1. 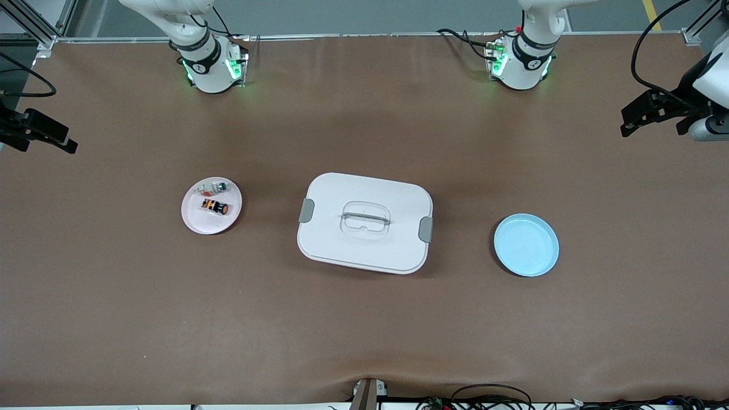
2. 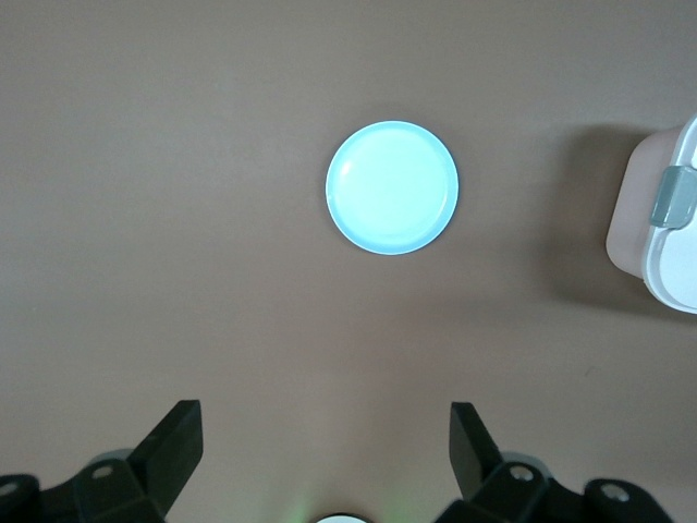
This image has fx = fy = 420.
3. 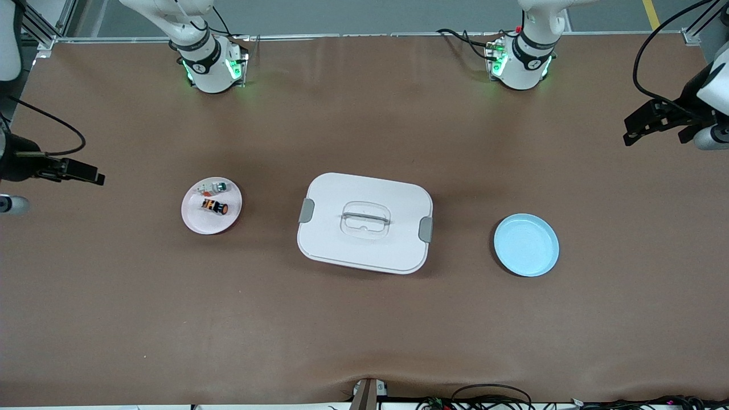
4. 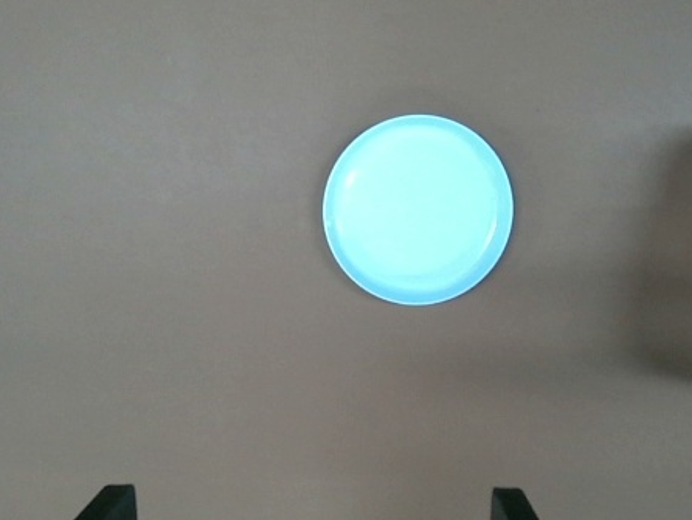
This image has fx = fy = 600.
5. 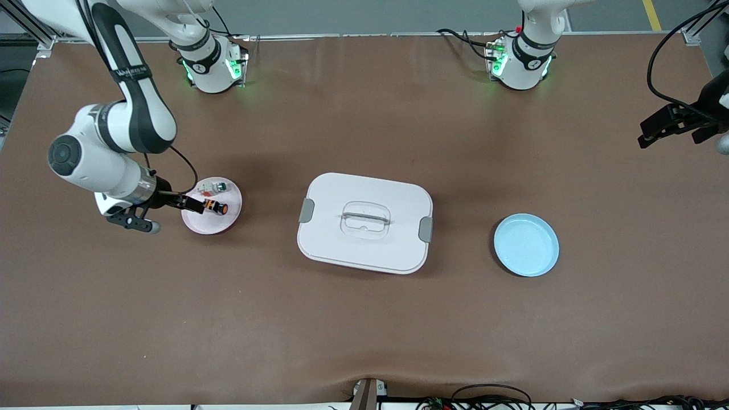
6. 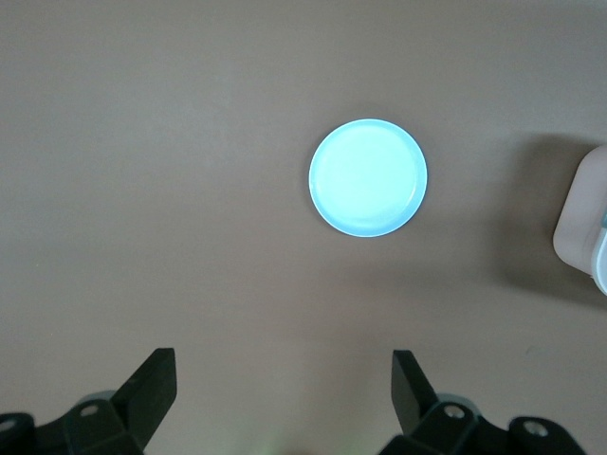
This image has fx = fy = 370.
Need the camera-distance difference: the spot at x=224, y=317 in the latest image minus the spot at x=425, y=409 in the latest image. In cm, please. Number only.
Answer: 53.9
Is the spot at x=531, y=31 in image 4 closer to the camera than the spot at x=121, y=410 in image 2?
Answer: yes
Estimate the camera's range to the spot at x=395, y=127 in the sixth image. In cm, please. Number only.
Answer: 56.6
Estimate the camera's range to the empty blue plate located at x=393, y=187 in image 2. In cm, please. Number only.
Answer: 60.2
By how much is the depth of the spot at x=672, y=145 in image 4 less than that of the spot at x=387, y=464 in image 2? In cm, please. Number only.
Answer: 10.2
